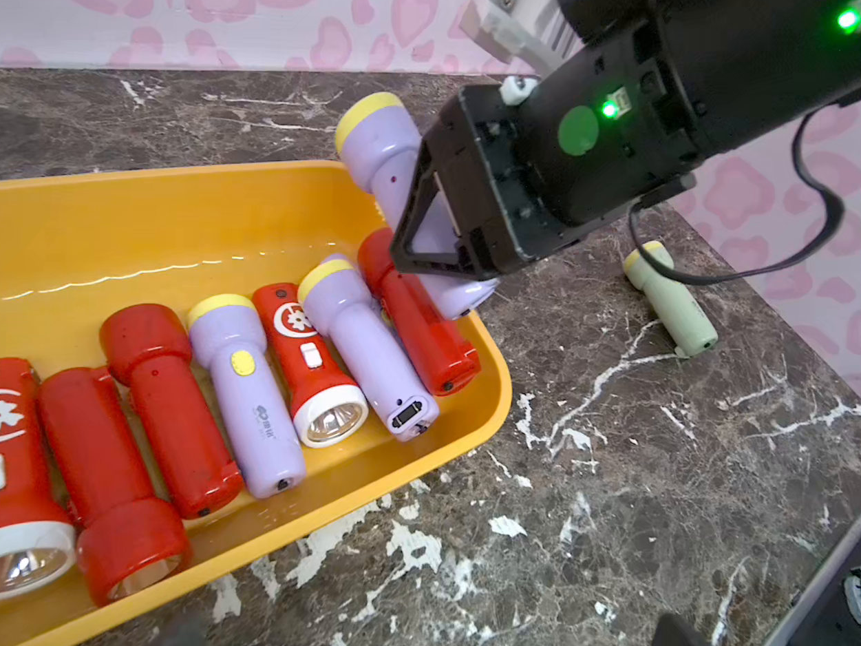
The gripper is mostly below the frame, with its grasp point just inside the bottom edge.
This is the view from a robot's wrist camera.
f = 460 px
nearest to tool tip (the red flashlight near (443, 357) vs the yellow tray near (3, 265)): the red flashlight
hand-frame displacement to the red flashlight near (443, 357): right 1.0 cm, down 3.1 cm, forward 19.5 cm
